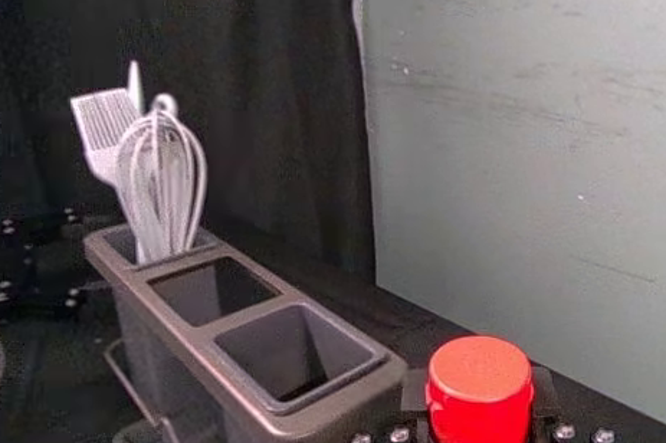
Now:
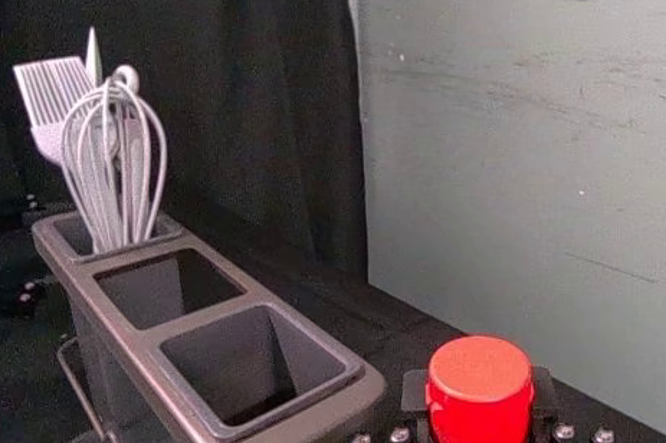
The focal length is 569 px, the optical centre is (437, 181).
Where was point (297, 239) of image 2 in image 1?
[307, 246]
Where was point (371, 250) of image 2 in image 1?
[379, 256]
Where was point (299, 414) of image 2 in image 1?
[337, 392]
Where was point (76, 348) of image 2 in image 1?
[122, 348]
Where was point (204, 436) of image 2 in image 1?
[260, 410]
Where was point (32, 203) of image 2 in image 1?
[70, 216]
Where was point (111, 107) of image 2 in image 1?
[158, 133]
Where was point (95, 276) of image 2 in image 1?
[149, 282]
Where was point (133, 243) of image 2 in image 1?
[177, 253]
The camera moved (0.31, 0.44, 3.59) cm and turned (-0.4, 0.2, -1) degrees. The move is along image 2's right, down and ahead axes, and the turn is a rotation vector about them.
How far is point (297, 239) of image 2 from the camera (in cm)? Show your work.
In image 1: (307, 246)
Lens distortion: small
Without the rotation = (307, 246) rotated by (0.4, -0.2, 1) degrees = (304, 240)
Disparity in x = 304 - 297 = 7 px, too small to triangulate
Estimated depth ≈ 99.7 cm
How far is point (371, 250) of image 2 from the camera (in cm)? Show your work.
In image 1: (379, 256)
Lens distortion: small
Without the rotation = (379, 256) rotated by (0.4, -0.2, 1) degrees = (376, 251)
Disparity in x = 376 - 371 = 5 px, too small to triangulate
Estimated depth ≈ 104.0 cm
